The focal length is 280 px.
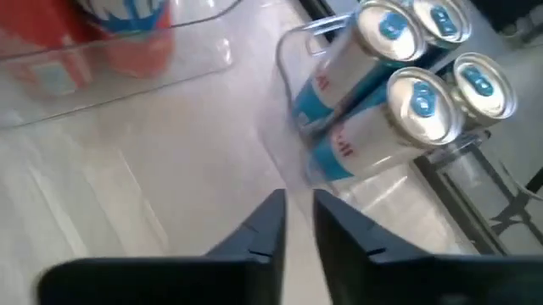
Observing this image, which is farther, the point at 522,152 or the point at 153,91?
the point at 522,152

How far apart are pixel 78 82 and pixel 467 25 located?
317 mm

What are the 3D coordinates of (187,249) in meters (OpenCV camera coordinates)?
(-0.072, 0.078, 0.223)

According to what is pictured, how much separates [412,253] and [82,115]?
10.48 inches

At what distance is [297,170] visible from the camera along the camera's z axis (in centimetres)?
27.5

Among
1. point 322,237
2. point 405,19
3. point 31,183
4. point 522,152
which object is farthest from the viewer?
point 522,152

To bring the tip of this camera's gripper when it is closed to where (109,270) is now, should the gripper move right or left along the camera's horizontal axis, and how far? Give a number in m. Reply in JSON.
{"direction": "left", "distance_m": 0.032}

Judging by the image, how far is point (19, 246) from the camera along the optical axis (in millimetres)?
192

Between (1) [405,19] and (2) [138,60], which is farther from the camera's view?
(2) [138,60]

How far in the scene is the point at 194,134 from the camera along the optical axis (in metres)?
0.257

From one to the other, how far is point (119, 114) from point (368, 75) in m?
0.209

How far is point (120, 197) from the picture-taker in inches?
8.70

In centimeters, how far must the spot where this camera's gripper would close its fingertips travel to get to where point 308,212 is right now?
16.1

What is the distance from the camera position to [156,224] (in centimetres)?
22.3

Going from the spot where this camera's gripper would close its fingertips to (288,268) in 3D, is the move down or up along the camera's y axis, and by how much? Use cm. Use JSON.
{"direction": "down", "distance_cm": 8.3}

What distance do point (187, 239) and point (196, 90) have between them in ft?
0.461

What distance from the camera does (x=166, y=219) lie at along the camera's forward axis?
0.226m

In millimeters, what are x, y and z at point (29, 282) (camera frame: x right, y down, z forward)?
(-169, 88, 188)

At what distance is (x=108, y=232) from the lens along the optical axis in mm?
211

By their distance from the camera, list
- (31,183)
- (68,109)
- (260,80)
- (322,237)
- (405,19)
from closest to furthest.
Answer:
(322,237) → (405,19) → (31,183) → (68,109) → (260,80)

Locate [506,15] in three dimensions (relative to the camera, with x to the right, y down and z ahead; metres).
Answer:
(1.784, -1.071, 2.121)

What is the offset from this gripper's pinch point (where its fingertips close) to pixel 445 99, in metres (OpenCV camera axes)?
(0.090, -0.051, 0.054)

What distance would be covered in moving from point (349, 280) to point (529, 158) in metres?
2.428

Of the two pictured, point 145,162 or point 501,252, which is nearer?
point 145,162

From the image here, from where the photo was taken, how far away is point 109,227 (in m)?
0.212

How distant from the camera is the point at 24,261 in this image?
191mm

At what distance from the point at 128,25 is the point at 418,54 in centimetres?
20.6
